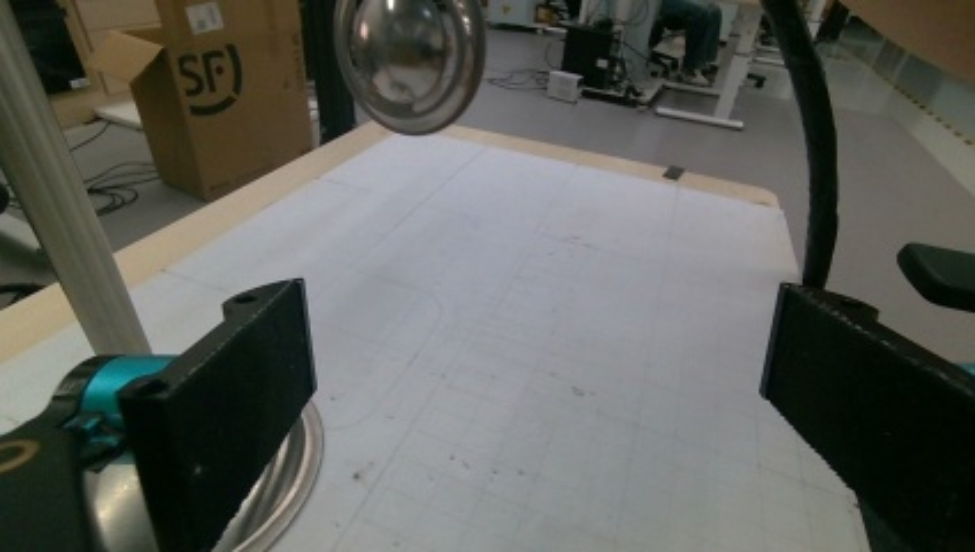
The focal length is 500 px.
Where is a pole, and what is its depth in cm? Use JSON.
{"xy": [56, 219], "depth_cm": 17.3}
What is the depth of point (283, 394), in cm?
8.5
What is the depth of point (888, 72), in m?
3.869
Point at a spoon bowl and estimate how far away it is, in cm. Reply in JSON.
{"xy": [410, 51], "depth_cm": 19.7}
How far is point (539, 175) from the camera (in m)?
0.613
